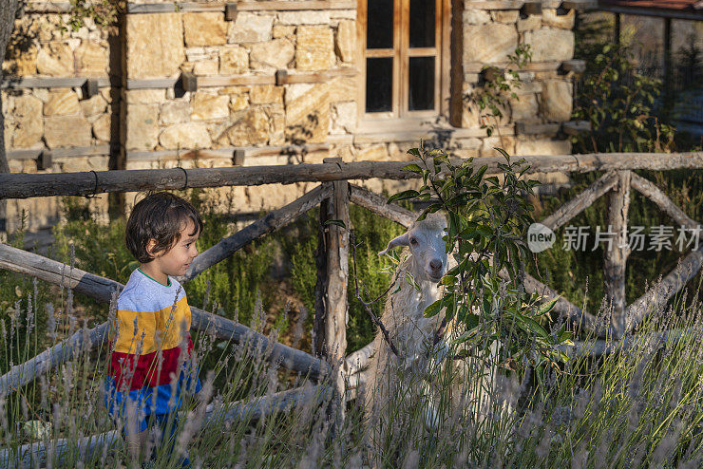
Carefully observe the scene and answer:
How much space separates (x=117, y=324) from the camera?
2.82 meters

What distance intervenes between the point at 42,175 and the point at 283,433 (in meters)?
1.75

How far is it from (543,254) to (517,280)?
250 cm

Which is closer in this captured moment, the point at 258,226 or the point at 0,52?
the point at 258,226

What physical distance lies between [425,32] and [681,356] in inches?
221

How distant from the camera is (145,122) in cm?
757

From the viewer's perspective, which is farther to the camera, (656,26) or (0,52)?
(656,26)

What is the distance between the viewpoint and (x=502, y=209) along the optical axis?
143 inches

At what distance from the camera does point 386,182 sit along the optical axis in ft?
26.2

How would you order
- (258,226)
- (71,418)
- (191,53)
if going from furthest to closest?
(191,53) > (258,226) > (71,418)

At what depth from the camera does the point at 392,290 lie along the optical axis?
3686mm

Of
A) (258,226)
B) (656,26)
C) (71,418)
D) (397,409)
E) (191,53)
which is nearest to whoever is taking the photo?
(71,418)

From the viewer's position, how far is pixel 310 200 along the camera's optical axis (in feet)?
14.1

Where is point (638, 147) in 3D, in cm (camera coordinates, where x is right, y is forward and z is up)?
(273, 828, 83)

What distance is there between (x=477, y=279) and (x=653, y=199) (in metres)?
2.28

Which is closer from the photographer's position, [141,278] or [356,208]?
[141,278]

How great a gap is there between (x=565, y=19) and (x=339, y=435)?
23.0 feet

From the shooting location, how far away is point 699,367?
3515 millimetres

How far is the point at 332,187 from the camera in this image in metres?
4.30

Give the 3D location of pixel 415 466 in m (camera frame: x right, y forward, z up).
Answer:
(0.15, 2.10, -0.56)

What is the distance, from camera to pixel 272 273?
22.7 ft

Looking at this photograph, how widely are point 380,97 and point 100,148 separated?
106 inches

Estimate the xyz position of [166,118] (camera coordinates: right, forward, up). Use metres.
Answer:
(-1.61, 7.62, 1.01)
